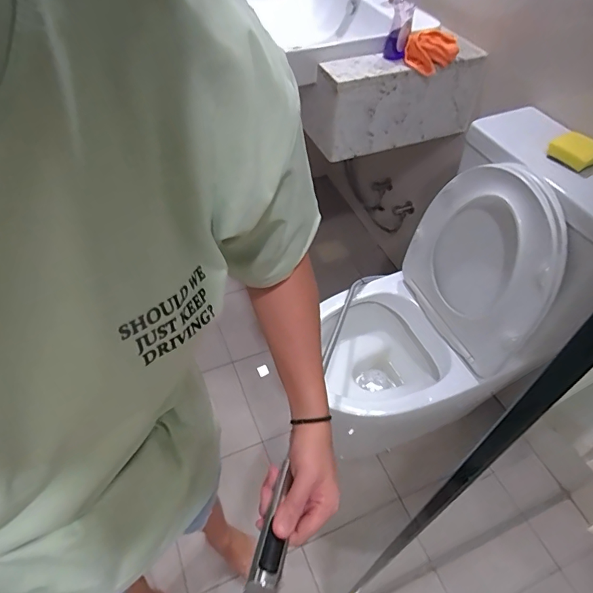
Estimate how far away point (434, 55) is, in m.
0.963
